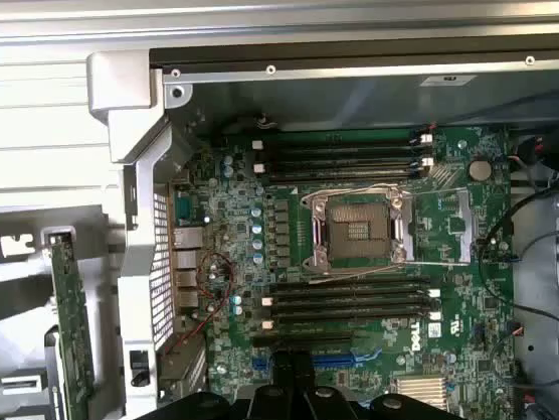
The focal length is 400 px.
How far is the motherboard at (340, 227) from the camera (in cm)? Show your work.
Real span: about 23.1 cm
Edges: (338, 131), (345, 386)
Apparent span = sqrt((345 - 338)^2 + (386 - 131)^2) = 255 px
Distance from the camera = focal length * real span / apparent span = 400 * 23.1 / 255 = 36.2 cm
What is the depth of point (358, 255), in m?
0.357
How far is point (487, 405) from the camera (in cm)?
36.4
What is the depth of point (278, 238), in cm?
35.2
